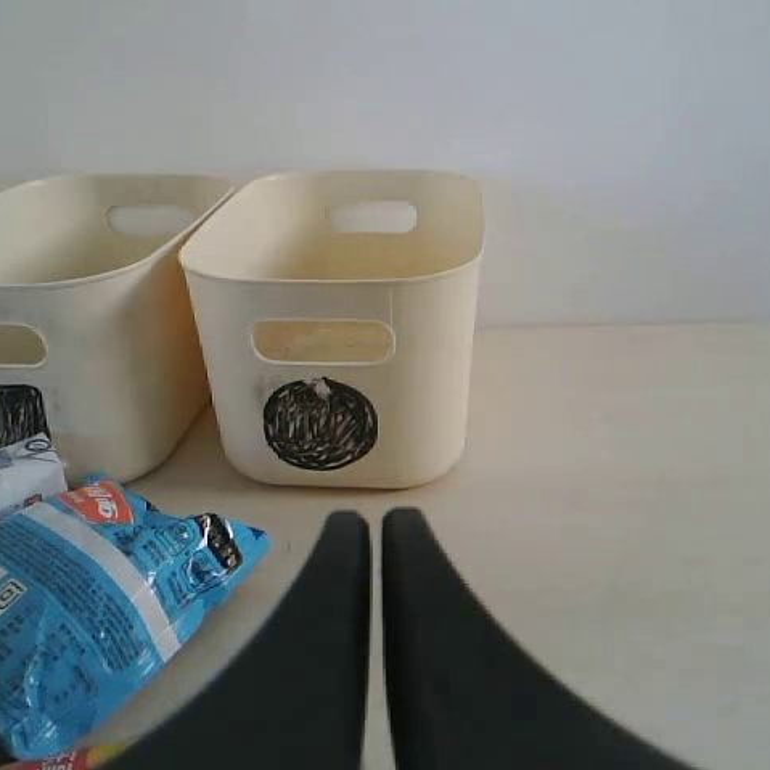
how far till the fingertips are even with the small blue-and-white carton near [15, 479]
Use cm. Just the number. 26.6
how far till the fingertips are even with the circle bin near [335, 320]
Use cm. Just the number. 30.4
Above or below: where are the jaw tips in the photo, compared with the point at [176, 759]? above
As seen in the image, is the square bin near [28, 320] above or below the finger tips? above
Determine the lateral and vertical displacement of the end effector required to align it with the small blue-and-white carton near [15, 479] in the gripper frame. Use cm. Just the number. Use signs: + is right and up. [-18.6, -13.5]
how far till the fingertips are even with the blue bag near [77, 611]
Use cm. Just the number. 17.3
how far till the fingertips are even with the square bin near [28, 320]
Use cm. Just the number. 31.0
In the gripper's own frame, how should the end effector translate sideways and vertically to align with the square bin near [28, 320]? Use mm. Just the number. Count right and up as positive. [-186, -63]
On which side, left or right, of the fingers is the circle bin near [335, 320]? left
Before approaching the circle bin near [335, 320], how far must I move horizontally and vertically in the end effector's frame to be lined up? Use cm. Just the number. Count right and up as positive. [-2.0, -6.1]
